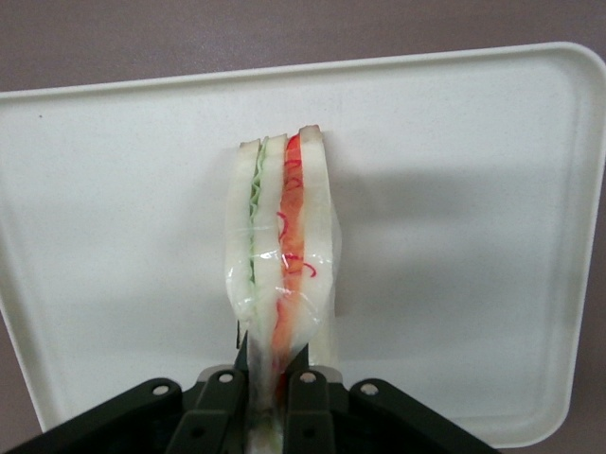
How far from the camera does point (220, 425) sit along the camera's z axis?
0.09 metres

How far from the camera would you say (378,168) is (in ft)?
0.73

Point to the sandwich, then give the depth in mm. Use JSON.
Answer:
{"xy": [279, 274], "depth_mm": 153}

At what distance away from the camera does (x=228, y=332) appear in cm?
25.6

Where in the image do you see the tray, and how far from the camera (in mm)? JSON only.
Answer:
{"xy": [472, 188], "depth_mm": 224}

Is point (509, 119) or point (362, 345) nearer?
point (509, 119)

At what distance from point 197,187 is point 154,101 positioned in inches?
2.18

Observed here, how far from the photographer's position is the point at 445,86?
20.9 cm

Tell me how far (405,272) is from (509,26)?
0.15 m

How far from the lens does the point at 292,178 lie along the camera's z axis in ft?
0.60

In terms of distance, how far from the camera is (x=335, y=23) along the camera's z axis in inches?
7.97

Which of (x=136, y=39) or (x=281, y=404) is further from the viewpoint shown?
(x=136, y=39)

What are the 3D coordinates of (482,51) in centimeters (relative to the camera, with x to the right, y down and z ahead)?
(9.7, -9.9, 20.0)

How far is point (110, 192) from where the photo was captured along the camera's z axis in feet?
0.76

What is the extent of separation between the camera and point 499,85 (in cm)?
20.8

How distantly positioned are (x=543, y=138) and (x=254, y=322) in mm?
197

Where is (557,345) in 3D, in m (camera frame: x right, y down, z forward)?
(0.173, 0.078, 0.250)

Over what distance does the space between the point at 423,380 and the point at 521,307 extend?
0.08 meters

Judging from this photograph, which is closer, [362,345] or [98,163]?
[98,163]
